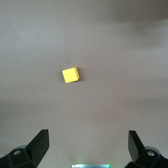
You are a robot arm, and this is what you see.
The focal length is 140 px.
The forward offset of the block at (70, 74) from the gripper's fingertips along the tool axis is 36.1 centimeters.
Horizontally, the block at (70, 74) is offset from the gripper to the left.
